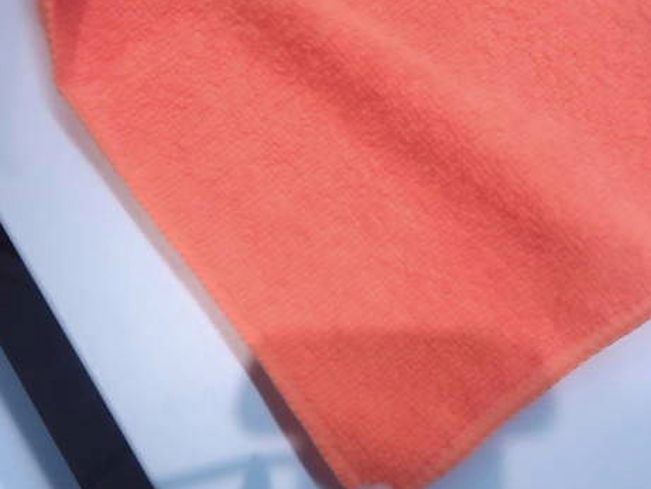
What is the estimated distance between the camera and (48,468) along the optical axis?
0.599ft

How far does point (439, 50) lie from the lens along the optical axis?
0.19 metres

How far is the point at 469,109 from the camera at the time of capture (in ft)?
0.59

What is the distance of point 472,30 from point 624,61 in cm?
4.4

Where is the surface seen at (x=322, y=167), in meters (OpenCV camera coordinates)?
(-0.001, -0.022, 0.186)

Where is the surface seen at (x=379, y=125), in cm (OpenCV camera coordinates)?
(1.5, -3.4, 18.4)

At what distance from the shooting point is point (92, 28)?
7.47 inches

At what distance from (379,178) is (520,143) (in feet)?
0.13

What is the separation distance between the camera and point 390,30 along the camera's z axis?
189mm

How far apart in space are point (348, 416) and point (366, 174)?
6.8 centimetres

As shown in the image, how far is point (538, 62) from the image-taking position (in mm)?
189

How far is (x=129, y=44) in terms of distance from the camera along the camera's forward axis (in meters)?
0.19

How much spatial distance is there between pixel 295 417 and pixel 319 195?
63 mm

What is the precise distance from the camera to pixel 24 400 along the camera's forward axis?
7.28 inches

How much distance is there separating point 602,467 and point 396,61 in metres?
0.12

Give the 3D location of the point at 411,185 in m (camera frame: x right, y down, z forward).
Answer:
(0.024, -0.017, 0.184)

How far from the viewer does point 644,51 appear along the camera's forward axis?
0.19 meters

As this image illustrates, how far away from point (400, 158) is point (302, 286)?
0.05 m
